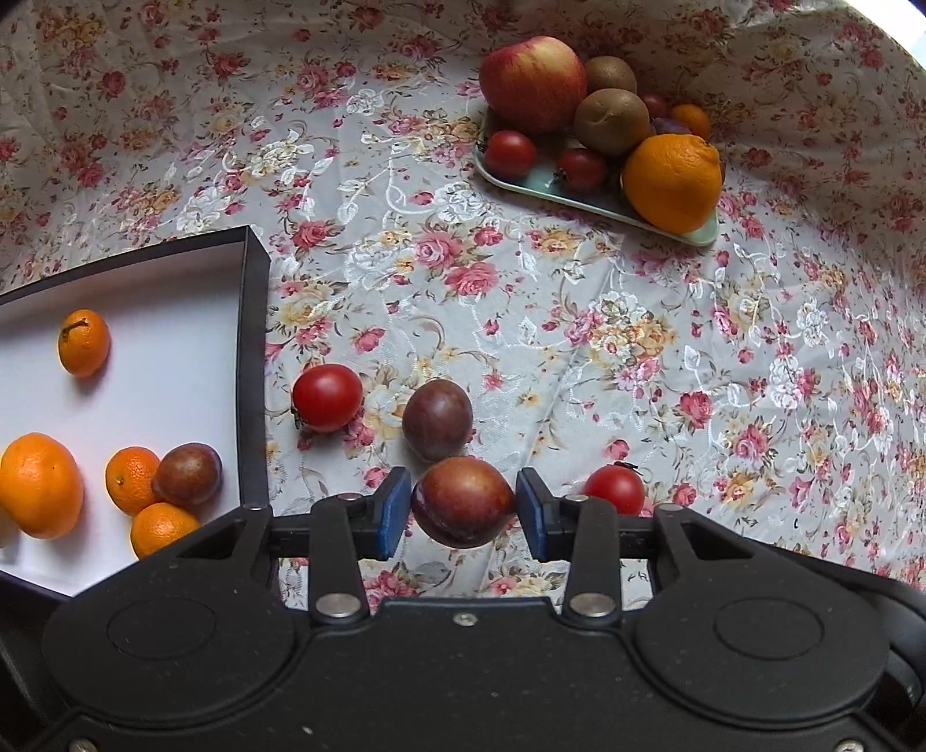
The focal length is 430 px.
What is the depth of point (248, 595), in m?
0.06
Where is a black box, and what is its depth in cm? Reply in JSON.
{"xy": [253, 359], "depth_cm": 20.3}
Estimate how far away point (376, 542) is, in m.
0.10
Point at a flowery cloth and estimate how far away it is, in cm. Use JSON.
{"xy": [579, 324], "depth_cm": 24.5}
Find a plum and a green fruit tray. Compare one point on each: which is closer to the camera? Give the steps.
Plum: at (437, 418), depth ≈ 19.8 cm
Green fruit tray: at (591, 197), depth ≈ 26.7 cm
Comparison: 19.8 < 26.7
Closer to the camera: plum
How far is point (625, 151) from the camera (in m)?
0.24
